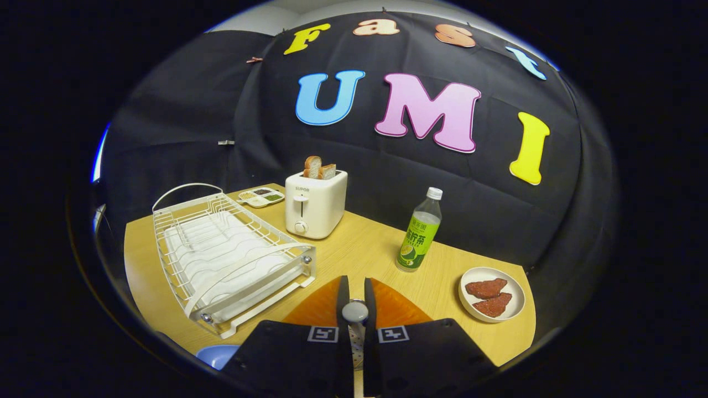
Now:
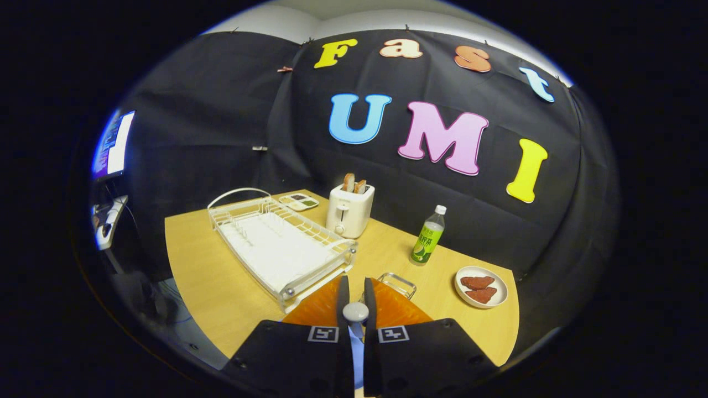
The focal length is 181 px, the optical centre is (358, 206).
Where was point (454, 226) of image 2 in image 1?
[452, 215]
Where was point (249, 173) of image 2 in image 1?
[216, 171]
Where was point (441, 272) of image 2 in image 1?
[439, 278]
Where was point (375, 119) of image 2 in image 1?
[346, 95]
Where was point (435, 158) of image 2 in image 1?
[420, 134]
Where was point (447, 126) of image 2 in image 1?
[432, 97]
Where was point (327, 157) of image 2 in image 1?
[295, 144]
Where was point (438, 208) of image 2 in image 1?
[431, 191]
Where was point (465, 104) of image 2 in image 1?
[451, 75]
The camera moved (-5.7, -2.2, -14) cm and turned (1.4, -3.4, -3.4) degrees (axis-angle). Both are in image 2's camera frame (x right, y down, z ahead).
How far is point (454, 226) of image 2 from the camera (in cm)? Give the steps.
Match in image 1: (452, 215)
Lens distortion: too large to triangulate
Depth by eye ≈ 68.9 cm
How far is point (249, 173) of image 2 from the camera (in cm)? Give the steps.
Match in image 1: (216, 171)
Lens distortion: too large to triangulate
Depth by eye ≈ 97.1 cm
